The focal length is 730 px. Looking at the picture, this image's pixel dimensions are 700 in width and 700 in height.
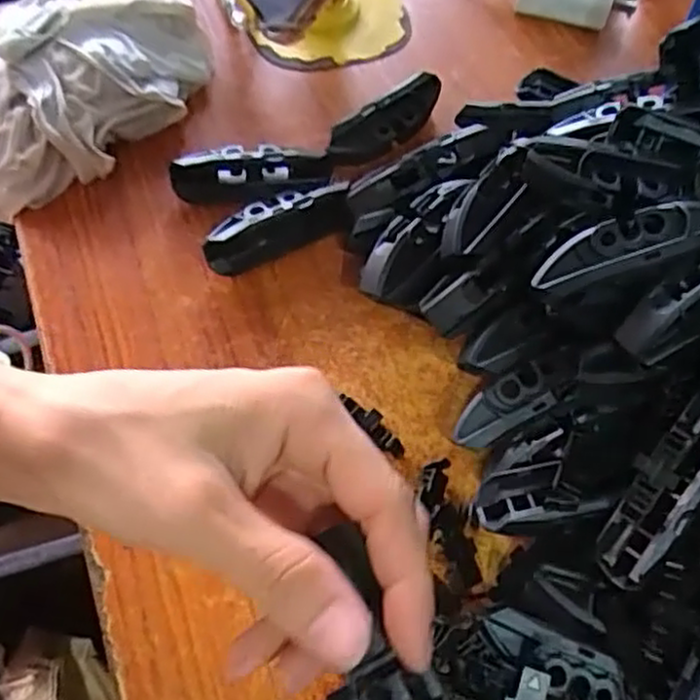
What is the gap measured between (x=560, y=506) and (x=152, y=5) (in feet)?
1.010

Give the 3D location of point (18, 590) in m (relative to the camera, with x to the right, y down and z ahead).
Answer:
(-0.260, 0.190, 0.603)

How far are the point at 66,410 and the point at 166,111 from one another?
0.209m

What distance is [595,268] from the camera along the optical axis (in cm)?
23.9

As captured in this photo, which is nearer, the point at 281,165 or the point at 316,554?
the point at 316,554

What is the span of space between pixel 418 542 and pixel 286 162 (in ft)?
0.687

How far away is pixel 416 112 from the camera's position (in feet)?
1.186

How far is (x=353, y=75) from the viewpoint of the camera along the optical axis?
0.398 metres

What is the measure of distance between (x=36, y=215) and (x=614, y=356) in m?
0.257

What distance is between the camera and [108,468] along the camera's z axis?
0.187m

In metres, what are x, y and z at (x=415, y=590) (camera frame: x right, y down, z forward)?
(0.017, 0.061, 0.186)

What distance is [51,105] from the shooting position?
1.121 feet

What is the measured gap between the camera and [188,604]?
0.850 feet

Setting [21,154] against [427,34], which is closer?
[21,154]

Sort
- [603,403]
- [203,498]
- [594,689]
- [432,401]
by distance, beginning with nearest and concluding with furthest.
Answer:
[203,498], [594,689], [603,403], [432,401]

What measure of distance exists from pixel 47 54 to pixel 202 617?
26.1 centimetres

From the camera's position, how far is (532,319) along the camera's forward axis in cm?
27.3

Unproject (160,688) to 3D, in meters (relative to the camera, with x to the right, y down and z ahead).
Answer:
(-0.061, 0.110, 0.245)

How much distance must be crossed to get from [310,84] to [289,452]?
0.832ft

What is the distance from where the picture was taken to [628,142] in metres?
0.268

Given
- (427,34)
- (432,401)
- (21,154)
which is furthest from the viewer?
(427,34)

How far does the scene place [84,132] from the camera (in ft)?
1.117

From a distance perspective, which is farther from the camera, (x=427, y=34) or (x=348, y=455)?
(x=427, y=34)
